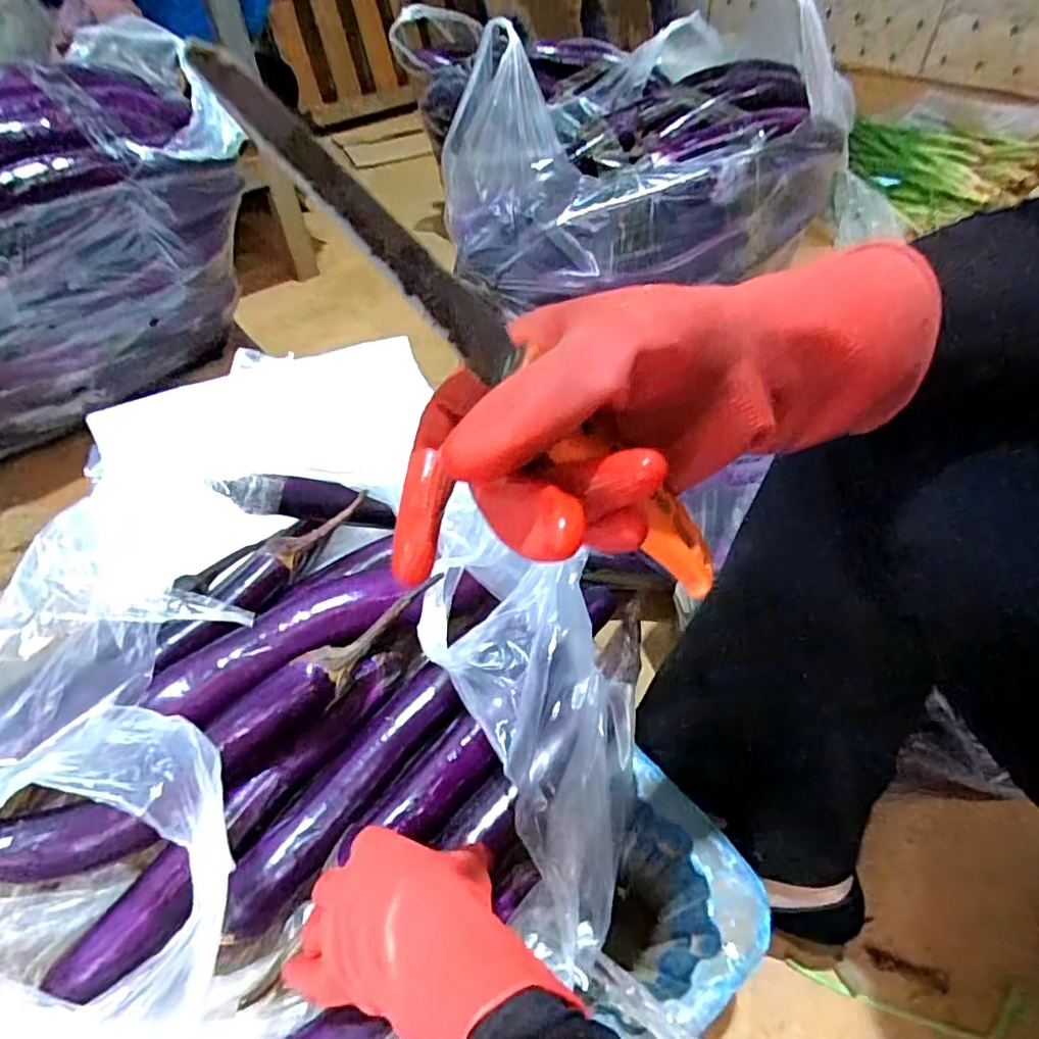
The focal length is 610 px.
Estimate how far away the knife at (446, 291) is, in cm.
19.5
